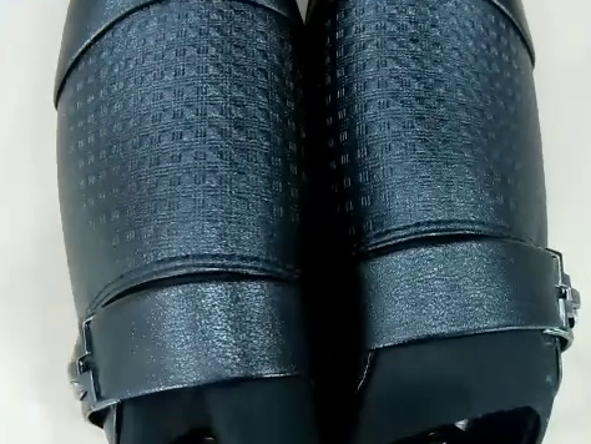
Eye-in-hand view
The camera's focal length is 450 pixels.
<question>Quick one: depth of the surface at x=20, y=428?</question>
<answer>18.6 cm</answer>
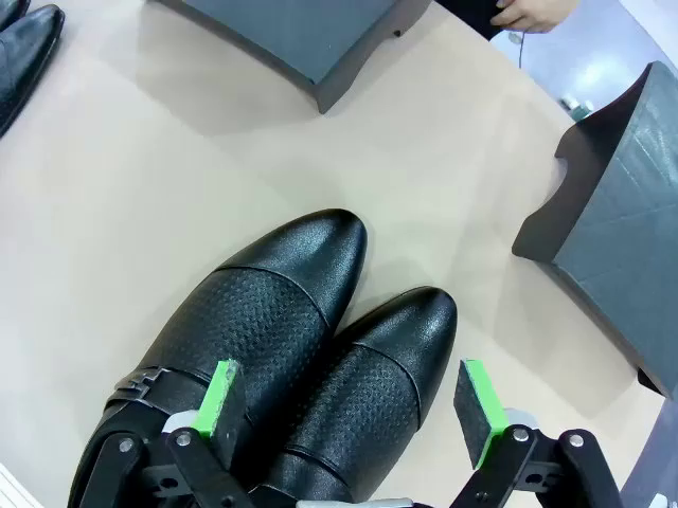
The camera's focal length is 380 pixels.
<question>Quick one: depth of the surface at x=363, y=333?</question>
<answer>22.7 cm</answer>
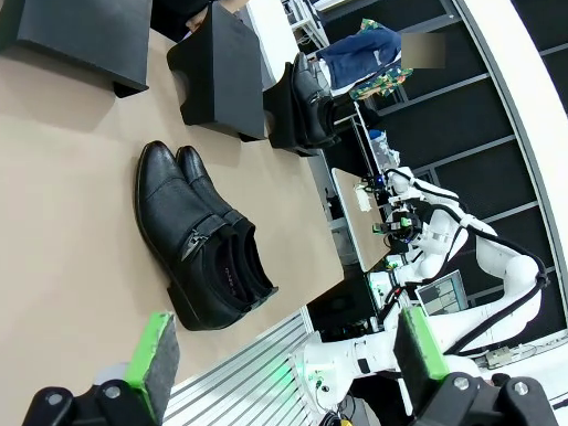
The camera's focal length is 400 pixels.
<question>Quick one: depth of the surface at x=476, y=115?</question>
<answer>421.6 cm</answer>
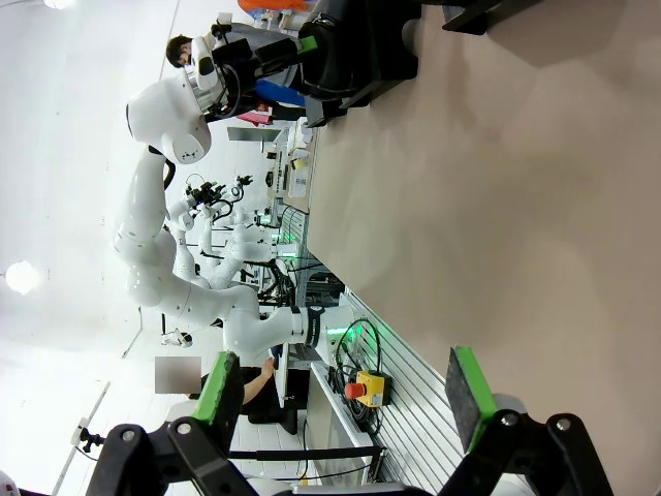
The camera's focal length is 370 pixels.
<question>Quick one: depth of the surface at x=374, y=334?</question>
<answer>97.4 cm</answer>
